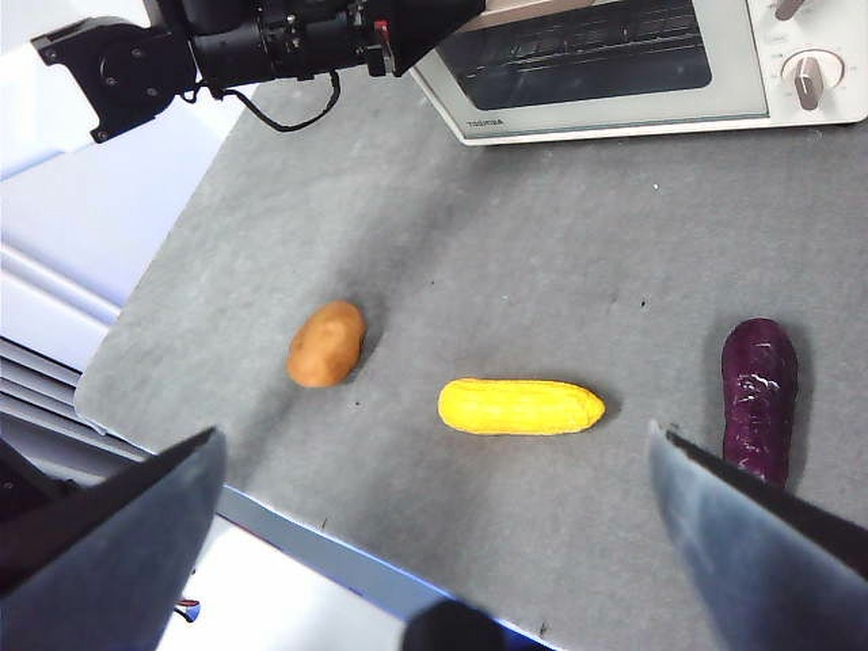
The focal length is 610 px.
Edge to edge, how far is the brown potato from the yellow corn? 13.1 centimetres
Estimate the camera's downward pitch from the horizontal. 47 degrees
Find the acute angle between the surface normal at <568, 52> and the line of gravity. 90 degrees
